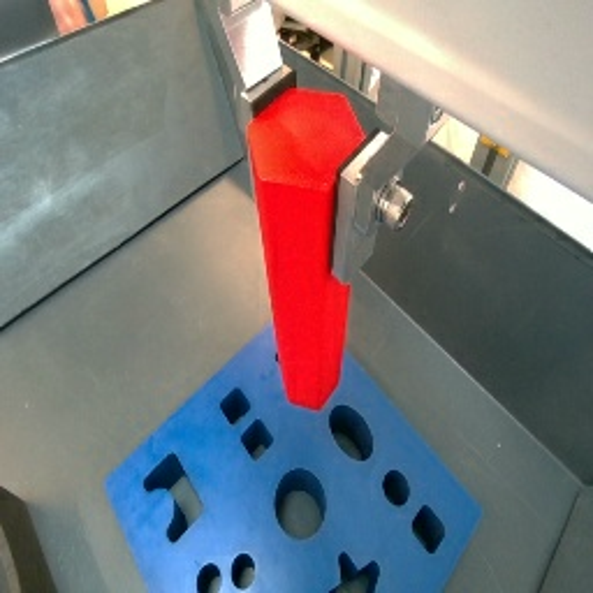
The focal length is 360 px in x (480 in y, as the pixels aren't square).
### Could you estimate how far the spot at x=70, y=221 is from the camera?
463 millimetres

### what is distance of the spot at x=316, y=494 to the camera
329 millimetres

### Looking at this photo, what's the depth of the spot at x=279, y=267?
149 millimetres

